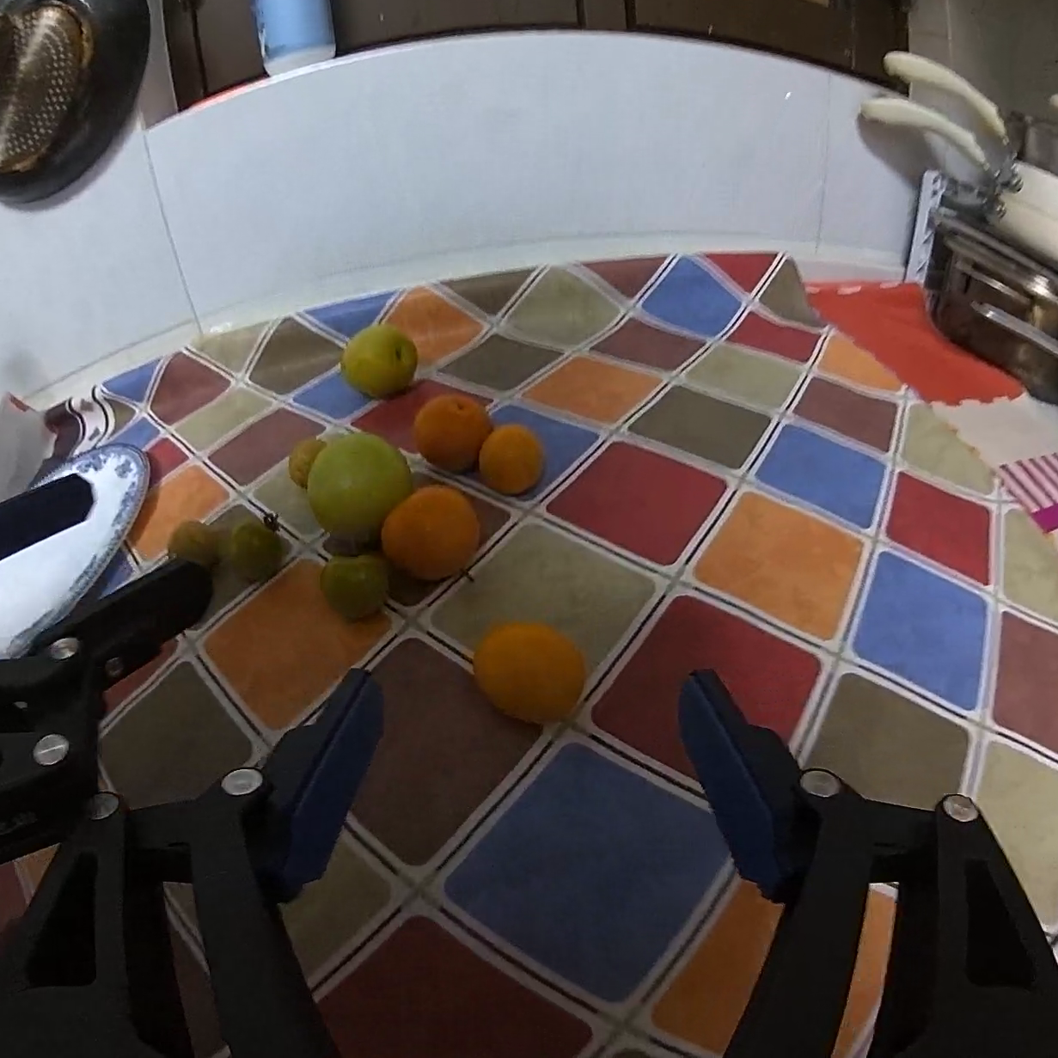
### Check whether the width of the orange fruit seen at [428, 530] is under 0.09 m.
Yes.

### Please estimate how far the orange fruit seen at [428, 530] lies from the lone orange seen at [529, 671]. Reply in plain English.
Around 0.071 m.

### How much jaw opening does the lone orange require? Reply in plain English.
I'd say 0.038 m.

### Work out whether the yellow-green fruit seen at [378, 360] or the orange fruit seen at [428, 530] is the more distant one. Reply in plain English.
I think the yellow-green fruit.

